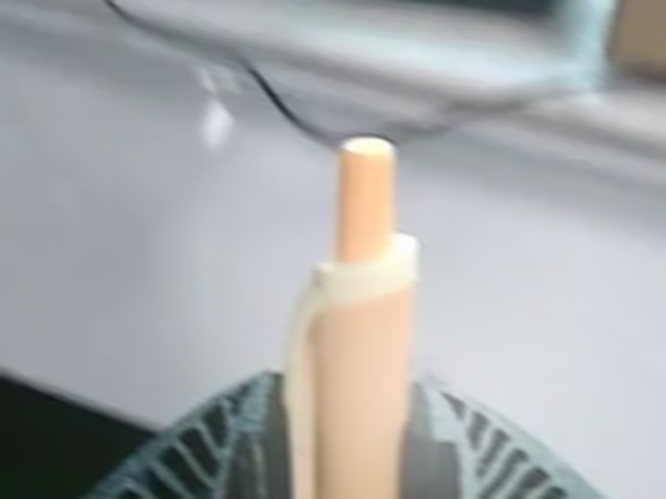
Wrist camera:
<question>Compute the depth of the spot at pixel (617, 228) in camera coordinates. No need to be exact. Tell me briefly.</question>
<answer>Close to 39 centimetres.</answer>
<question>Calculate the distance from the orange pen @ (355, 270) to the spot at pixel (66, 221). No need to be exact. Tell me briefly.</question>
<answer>Roughly 47 centimetres in a straight line.</answer>
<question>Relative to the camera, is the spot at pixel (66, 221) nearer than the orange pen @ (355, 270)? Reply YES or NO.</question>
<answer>NO.</answer>
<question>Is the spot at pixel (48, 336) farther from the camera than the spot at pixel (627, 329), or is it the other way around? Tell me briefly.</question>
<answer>The spot at pixel (48, 336) lies farther out.</answer>
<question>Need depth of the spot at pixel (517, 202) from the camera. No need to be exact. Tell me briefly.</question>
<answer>Estimated at 41 centimetres.</answer>
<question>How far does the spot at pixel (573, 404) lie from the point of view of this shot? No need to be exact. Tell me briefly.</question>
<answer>It's 45 centimetres away.</answer>
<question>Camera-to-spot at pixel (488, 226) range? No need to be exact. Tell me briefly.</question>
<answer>42 centimetres or so.</answer>
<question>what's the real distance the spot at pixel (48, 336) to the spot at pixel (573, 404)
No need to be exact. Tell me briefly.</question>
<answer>approx 32 centimetres</answer>
